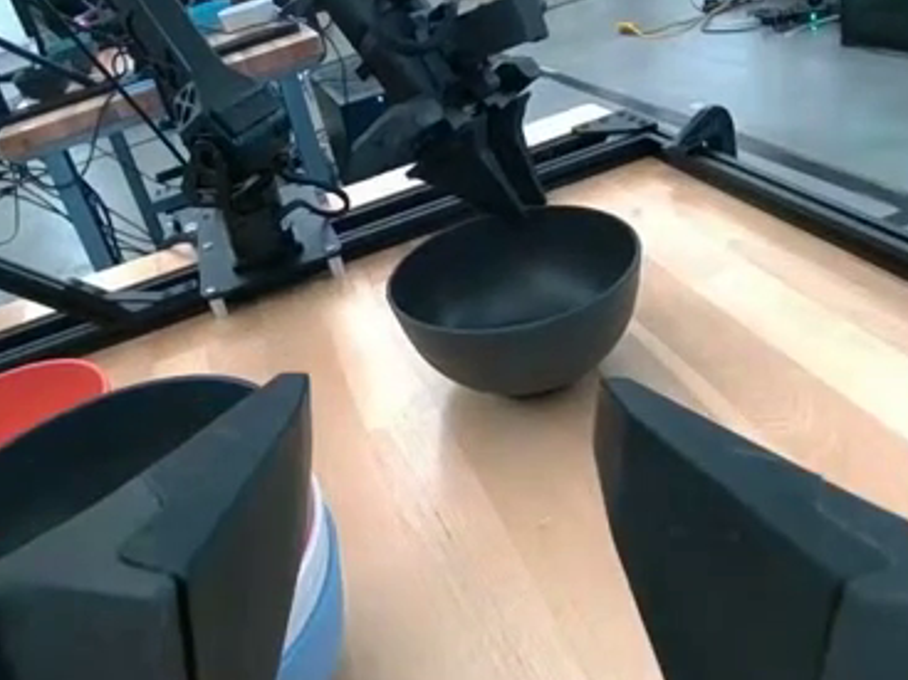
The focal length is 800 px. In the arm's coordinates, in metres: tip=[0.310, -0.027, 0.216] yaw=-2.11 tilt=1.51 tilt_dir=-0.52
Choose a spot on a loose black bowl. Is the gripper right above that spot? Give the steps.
Loose black bowl: pixel (513, 297)
Where the gripper would land: below the image
Gap right in the image: about 0.022 m
Gap up in the image: about 0.393 m
Image right, in the arm's axes = (cos(yaw), sin(yaw)) = (cos(-2.11), sin(-2.11)) = (-0.513, -0.858)
Image up, in the arm's axes = (-sin(yaw), cos(yaw)) = (0.858, -0.513)
Move = gap right * image right + gap up * image up = 0.022 * (-0.513, -0.858) + 0.393 * (0.858, -0.513) = (0.326, -0.220) m
Goal = tip + move = (0.310, -0.027) + (0.326, -0.220) = (0.636, -0.247) m
Distance to move = sqrt(0.326^2 + (-0.220)^2) = 0.393 m
Lined up (within 0.02 m)? 0.393 >= 0.02, so no
